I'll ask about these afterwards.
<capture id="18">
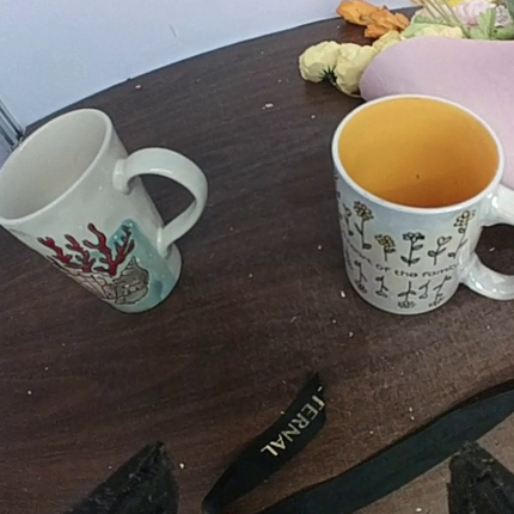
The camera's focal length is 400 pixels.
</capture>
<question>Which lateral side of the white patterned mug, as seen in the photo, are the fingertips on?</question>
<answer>left</answer>
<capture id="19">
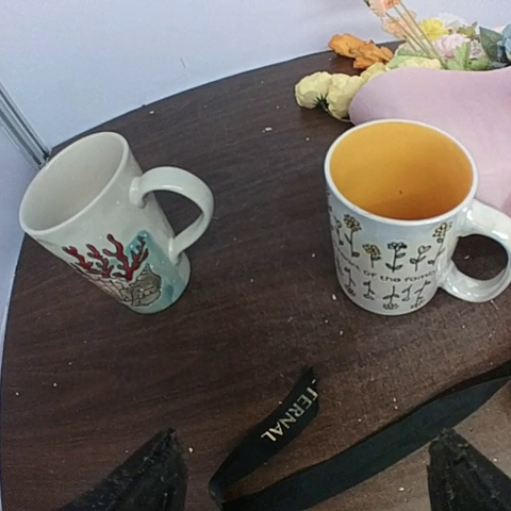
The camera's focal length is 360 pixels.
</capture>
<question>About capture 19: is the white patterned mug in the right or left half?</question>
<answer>right</answer>
